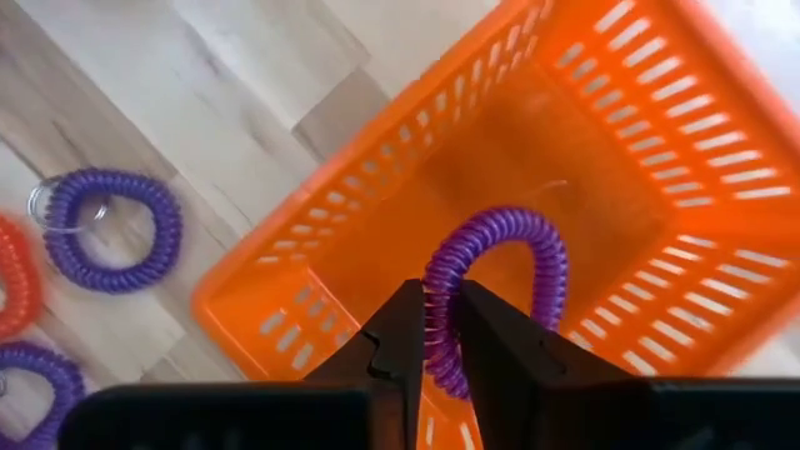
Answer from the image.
How far in front of the tool tip does the orange basket at pixel (588,139) sit along the approach axis, ignoring sideways offset?
1) 3.2 cm
2) 6.5 cm
Answer: 2
How far in front of the tool tip does the purple spring keychain at pixel (494,268) sit along the approach axis, ignoring sideways offset?
1) 5.2 cm
2) 2.6 cm
3) 0.6 cm
4) 1.3 cm
Answer: 1
how much left or right till im lined up with the orange basket at pixel (588,139)
1) right: 6.1 cm
2) left: 6.1 cm
Answer: 1
Is the purple spring keychain at pixel (494,268) left or right of the gripper, and by how much?
1) left: 2.5 cm
2) right: 2.5 cm
Answer: 2
In the gripper's frame, what's the up/down move from the current aim to the orange basket at pixel (588,139)?
1) down: 3.2 cm
2) up: 3.2 cm
Answer: 2
